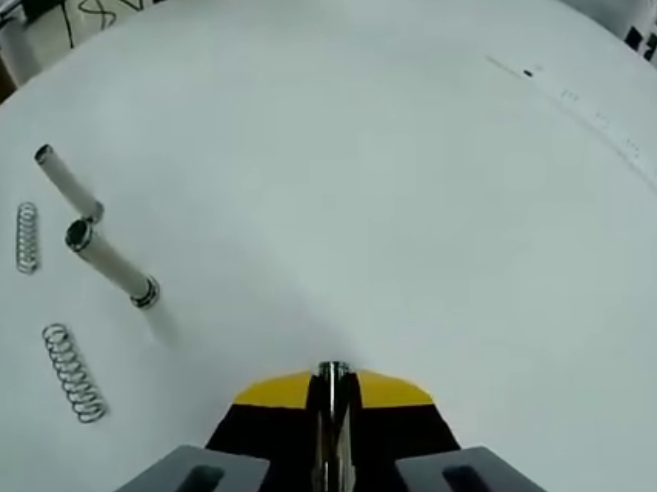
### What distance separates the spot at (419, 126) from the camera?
20.1 cm

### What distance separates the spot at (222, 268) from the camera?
15.1 cm

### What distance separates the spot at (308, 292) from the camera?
14.5 cm

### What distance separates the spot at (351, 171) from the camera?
18.0 cm

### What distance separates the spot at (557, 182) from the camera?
18.1 cm

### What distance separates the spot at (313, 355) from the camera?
13.1 cm

